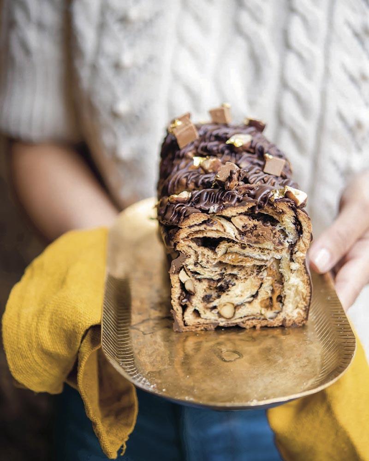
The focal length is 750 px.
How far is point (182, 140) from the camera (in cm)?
64.4
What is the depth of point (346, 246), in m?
0.650
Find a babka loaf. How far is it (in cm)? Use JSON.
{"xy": [233, 227], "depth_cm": 56.3}
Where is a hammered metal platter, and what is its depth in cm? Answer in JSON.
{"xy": [211, 351], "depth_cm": 56.1}
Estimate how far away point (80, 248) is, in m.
0.686
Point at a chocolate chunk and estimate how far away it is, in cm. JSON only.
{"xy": [185, 132], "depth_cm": 64.2}
